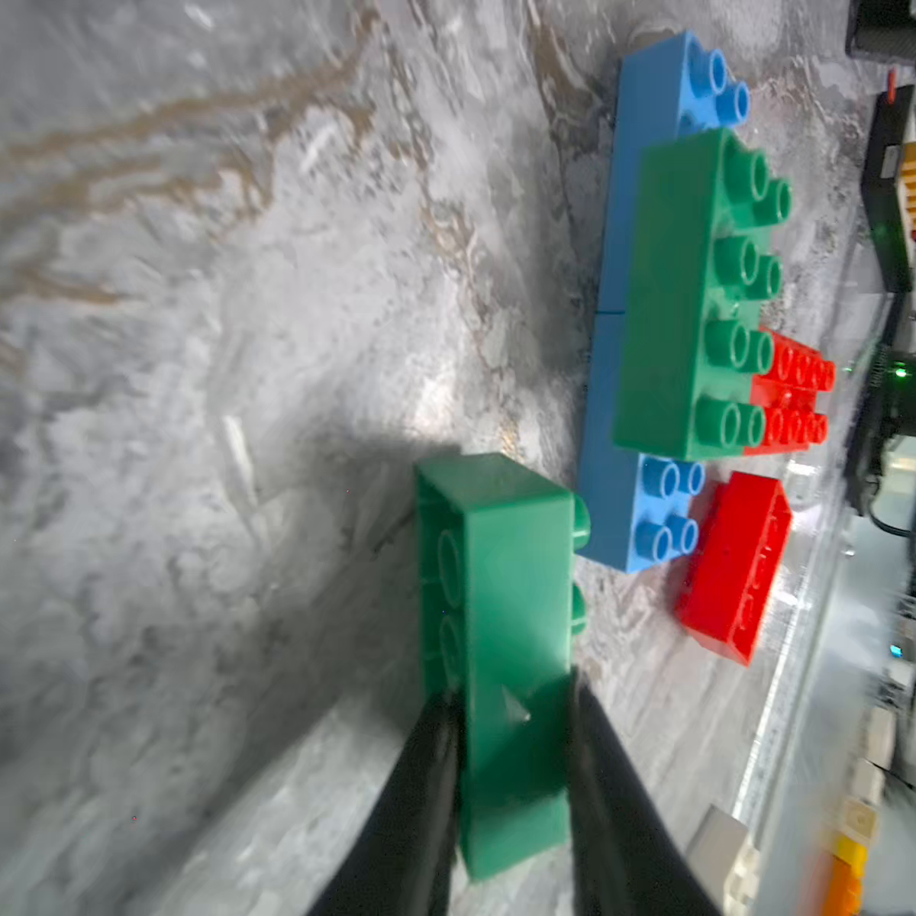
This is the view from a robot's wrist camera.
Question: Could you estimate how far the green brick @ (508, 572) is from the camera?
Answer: roughly 84 mm

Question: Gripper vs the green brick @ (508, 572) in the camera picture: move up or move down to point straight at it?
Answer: up

